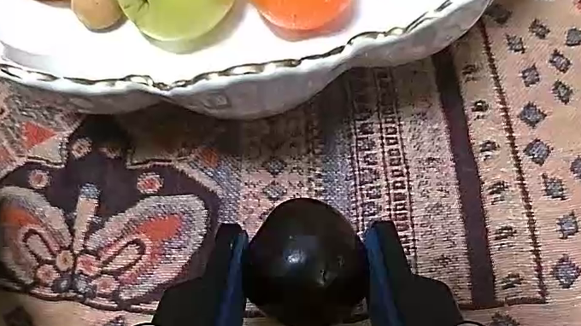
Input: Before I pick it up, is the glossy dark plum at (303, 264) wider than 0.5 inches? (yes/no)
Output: yes
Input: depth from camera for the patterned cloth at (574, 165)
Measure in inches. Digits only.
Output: 6.6
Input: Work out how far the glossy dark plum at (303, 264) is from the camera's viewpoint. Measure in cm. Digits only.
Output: 10.6
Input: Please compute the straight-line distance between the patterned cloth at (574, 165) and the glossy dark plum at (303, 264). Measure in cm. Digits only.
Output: 11.4
